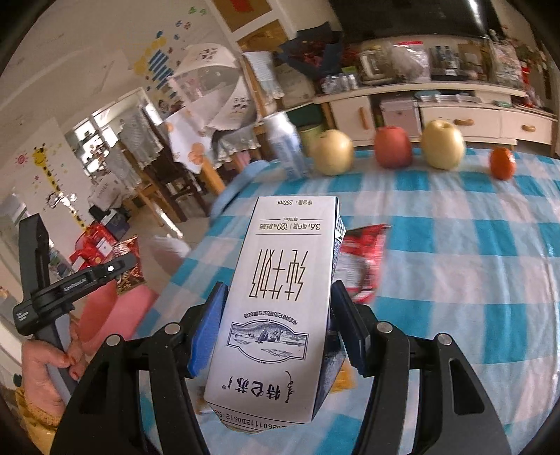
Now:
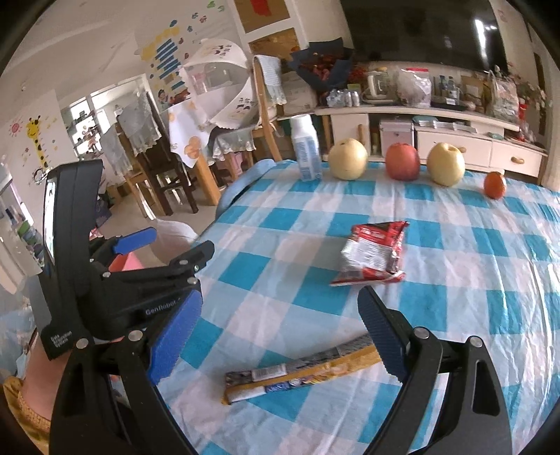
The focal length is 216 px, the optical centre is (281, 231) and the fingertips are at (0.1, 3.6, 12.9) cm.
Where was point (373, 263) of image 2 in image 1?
[344, 278]
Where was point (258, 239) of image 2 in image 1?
[237, 252]
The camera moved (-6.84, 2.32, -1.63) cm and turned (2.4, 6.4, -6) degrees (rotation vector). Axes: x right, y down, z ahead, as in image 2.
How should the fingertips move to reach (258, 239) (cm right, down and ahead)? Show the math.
In image 1: (237, 252)
Lens distortion: small
With the camera's turn undone = (237, 252) rotated by (-2.4, -6.4, 6) degrees = (208, 256)
Shift in x = 208 - 258 = -50 px
Pixels from centre = 208 - 281 = -73 px
Depth = (focal length · move right - pixels from centre · move ahead) / shift = (216 · (-6.84) - (-73) · (-1.63)) / (-50) = (-1477.44 - 118.99) / (-50) = -1596.43 / (-50) = 31.9 cm
Right of the camera = (x - centre x) · depth / focal length = (258 - 281) · 31.9 / 216 = -3.4 cm
Down from the camera = (y - centre y) · depth / focal length = (239 - 231) · 31.9 / 216 = 1.2 cm
Offset = (right, down, depth) - fingertips = (-3.4, 1.2, 31.9) - (0.1, 3.6, 12.9) = (-3.5, -2.4, 19.0) cm
Between the fingers? no
